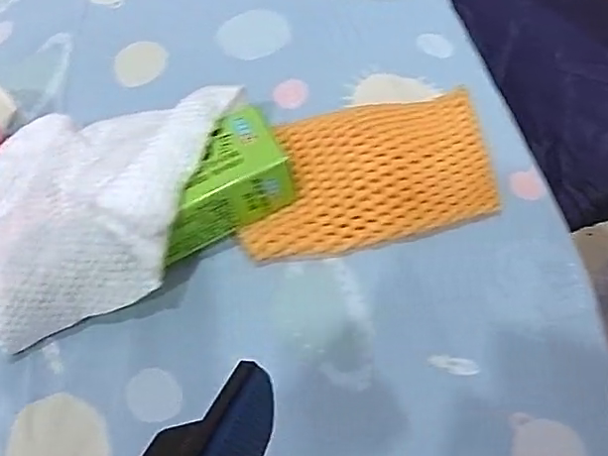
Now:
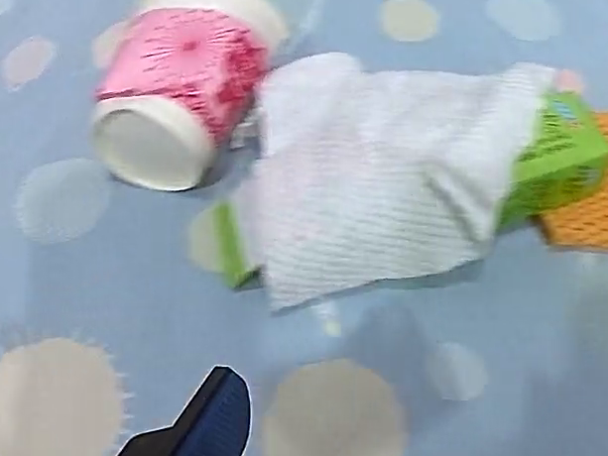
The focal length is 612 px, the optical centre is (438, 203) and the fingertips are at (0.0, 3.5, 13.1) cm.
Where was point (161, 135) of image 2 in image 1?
out of view
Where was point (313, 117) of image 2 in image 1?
[30, 178]
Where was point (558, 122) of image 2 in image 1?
[231, 141]
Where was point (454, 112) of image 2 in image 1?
[131, 152]
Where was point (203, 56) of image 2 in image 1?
out of view
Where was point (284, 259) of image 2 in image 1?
[0, 310]
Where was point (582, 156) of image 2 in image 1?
[251, 170]
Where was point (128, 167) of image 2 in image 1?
out of view
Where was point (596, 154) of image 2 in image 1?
[269, 165]
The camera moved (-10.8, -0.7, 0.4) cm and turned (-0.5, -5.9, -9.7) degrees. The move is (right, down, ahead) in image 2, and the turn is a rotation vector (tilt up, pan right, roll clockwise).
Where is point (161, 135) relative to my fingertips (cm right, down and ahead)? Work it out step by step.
In image 1: out of view, so can't triangulate
Depth ~ 21.6 cm
Right of the camera ~ -10.6 cm
Down from the camera ~ -2.6 cm
Offset = (right, down, depth) - fingertips = (-10.6, -2.6, 21.6) - (0.0, 3.5, 13.1) = (-10.6, -6.1, 8.5) cm
Would the fingertips close on that exact spot? no
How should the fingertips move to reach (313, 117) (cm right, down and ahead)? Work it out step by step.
In image 1: (30, 178)
Lens distortion: too large to triangulate
Depth ~ 25.0 cm
Right of the camera = (x - centre x) * depth / focal length = (313 - 438) * 25.0 / 612 = -5.1 cm
Down from the camera = (y - centre y) * depth / focal length = (117 - 203) * 25.0 / 612 = -3.5 cm
Offset = (right, down, depth) - fingertips = (-5.1, -3.5, 25.0) - (0.0, 3.5, 13.1) = (-5.1, -7.0, 11.9) cm
Would the fingertips close on that exact spot? no
